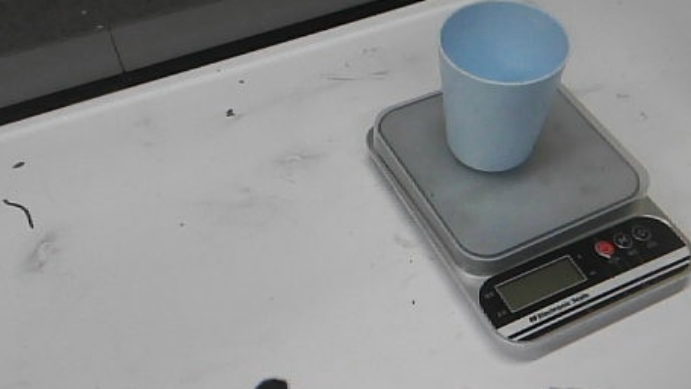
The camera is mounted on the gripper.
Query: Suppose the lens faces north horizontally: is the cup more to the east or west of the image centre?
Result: east
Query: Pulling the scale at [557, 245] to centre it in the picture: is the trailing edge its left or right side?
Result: right
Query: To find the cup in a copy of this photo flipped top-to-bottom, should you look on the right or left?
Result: right
